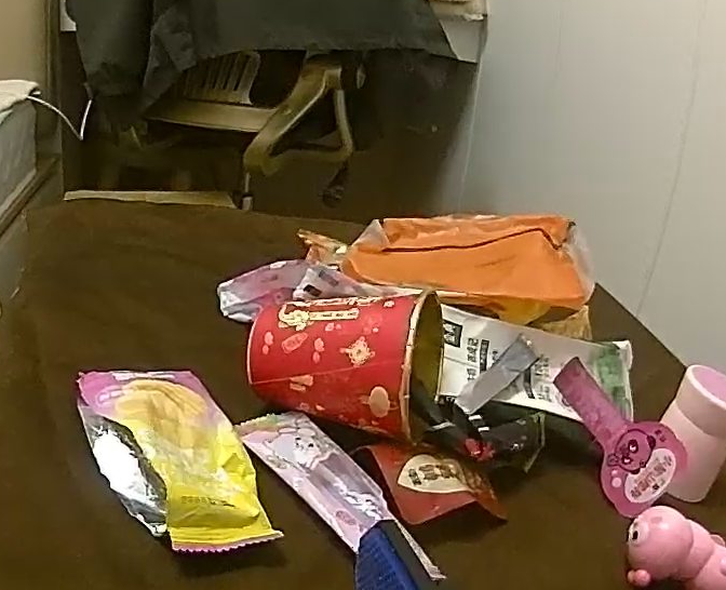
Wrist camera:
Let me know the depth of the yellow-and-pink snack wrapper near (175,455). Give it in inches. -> around 9.8 inches
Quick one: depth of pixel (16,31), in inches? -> around 45.2 inches
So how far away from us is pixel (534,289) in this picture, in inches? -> around 14.6 inches
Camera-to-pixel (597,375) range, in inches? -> around 15.0 inches
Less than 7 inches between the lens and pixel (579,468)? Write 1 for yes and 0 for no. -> 0
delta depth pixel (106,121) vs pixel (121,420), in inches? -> around 36.9 inches
